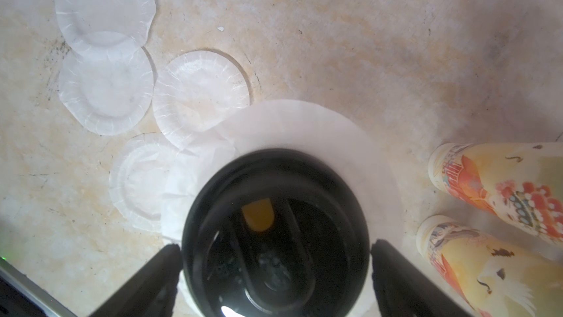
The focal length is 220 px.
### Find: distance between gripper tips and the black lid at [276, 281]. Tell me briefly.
Around 0.7 cm, I'd say.

